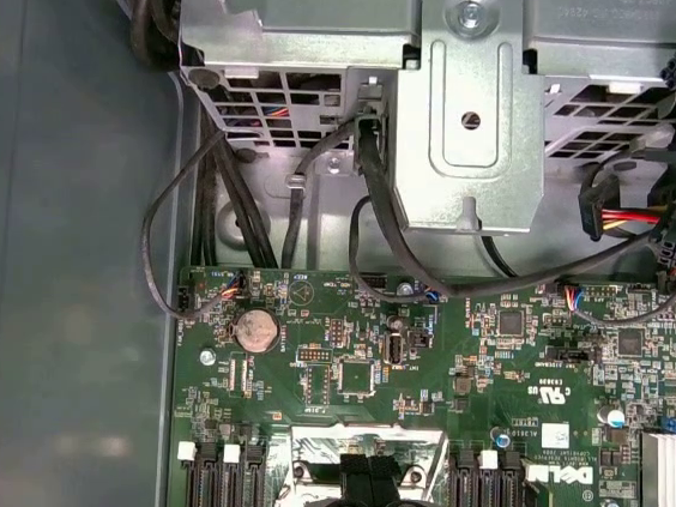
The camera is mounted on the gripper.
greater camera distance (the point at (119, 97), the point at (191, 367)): The point at (191, 367)
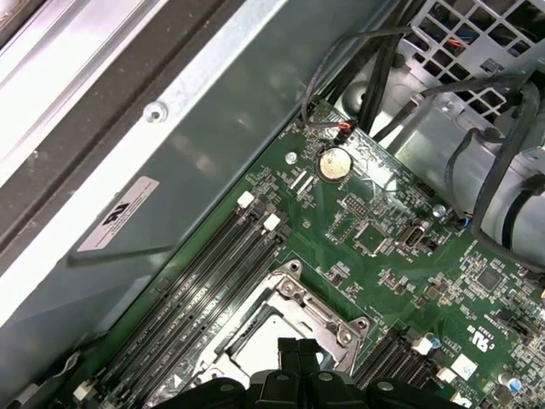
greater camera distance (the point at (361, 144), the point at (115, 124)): The point at (361, 144)
